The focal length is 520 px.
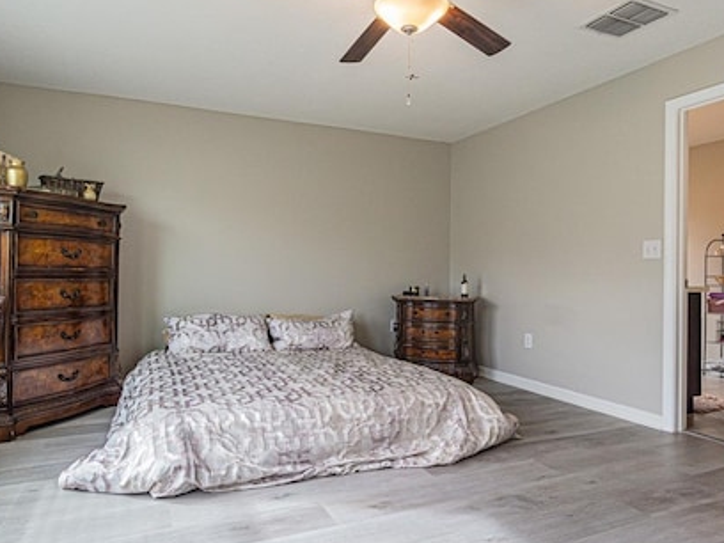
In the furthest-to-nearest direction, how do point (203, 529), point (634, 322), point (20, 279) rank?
1. point (634, 322)
2. point (20, 279)
3. point (203, 529)

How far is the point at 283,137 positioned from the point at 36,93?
1.99 m

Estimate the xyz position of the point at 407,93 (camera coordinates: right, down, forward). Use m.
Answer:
(0.35, -1.41, 4.11)

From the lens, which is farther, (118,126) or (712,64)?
(118,126)

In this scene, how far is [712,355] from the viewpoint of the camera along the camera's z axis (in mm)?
6072

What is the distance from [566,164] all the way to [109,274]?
3.67 m

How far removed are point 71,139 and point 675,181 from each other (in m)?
4.41

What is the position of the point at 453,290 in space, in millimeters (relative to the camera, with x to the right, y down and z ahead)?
(976, 200, 5620)

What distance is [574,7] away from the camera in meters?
2.81

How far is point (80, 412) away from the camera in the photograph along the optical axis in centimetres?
350

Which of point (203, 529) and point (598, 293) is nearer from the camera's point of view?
point (203, 529)

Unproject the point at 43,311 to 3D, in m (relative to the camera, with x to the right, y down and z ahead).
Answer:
(-2.02, 0.25, 3.21)

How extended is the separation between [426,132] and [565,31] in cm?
222

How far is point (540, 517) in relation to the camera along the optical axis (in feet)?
7.17

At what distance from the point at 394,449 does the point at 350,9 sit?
239cm

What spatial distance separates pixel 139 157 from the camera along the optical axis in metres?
4.28

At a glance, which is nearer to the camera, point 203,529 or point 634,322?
point 203,529

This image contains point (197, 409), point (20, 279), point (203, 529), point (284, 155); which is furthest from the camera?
point (284, 155)

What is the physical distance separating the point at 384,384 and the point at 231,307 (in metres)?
2.08

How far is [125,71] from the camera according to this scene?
366 centimetres

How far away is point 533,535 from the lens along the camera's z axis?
203 centimetres

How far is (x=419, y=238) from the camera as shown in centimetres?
548

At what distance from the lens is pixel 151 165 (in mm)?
4319
